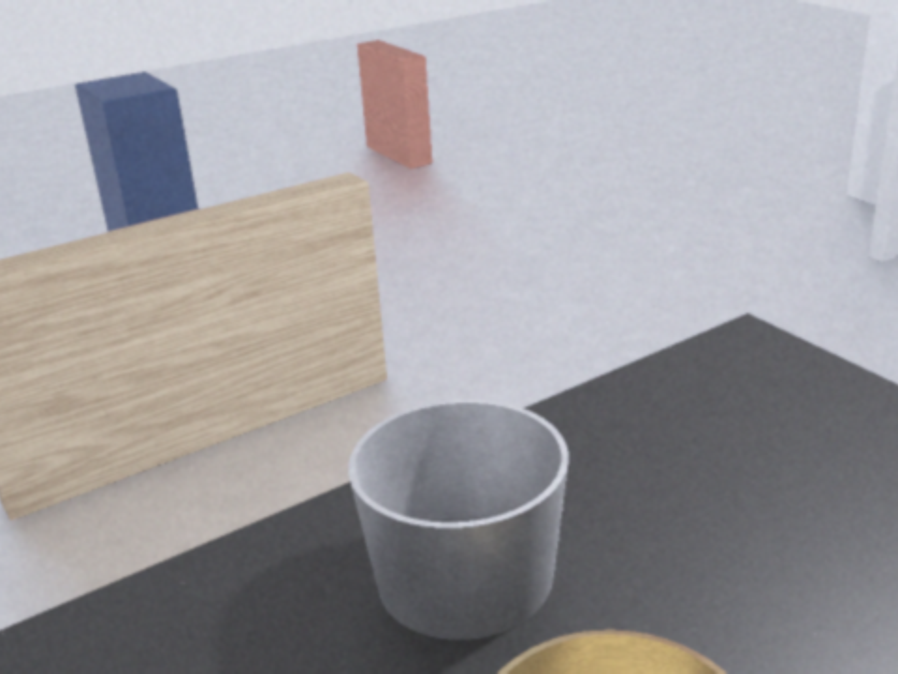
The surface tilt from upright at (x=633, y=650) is 5°.
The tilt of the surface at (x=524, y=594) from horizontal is 84°.
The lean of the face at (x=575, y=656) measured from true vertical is 7°.
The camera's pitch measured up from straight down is 62°.
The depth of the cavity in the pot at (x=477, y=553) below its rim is 3.4 inches.
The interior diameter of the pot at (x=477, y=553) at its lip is 5.0 inches.
